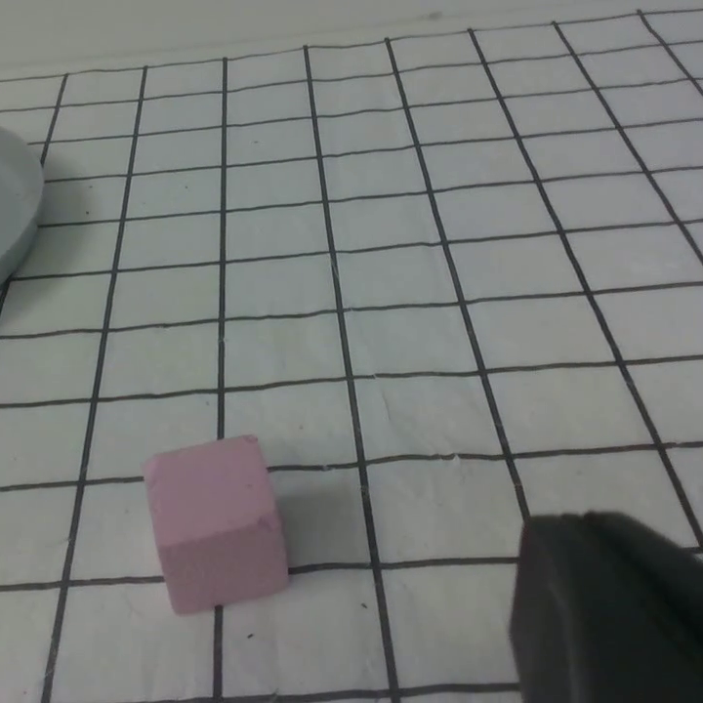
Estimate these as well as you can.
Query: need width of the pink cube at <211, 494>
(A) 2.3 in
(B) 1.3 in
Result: (B) 1.3 in
